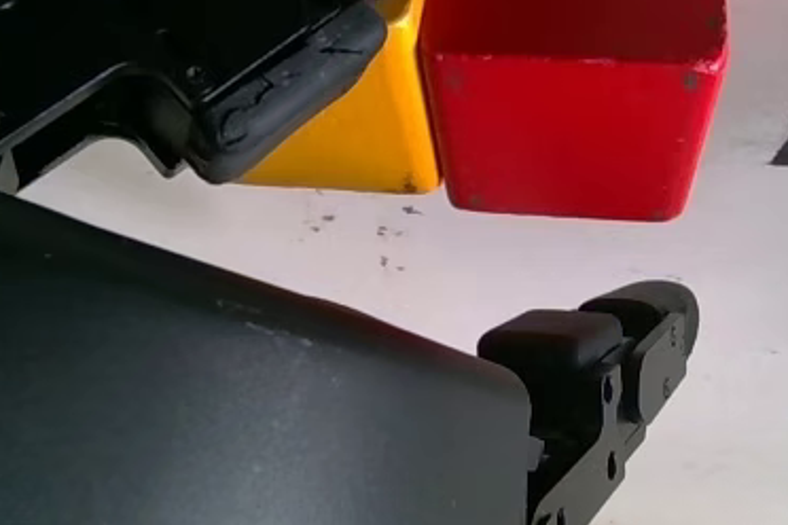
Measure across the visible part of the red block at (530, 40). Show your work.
Actual span ≈ 4.7 cm
Edge pixels: (420, 40), (727, 40)
Span in pixels = 727 - 420 = 307 px
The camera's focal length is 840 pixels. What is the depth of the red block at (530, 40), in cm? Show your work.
Distance from the camera = focal length × actual span / span in pixels = 840 × 4.7 / 307 = 12.9 cm
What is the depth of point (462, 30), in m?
0.131
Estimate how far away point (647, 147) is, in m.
0.141
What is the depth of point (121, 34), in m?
0.078
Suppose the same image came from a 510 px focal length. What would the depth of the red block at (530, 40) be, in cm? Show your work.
Distance from the camera = focal length × actual span / span in pixels = 510 × 4.7 / 307 = 7.8 cm
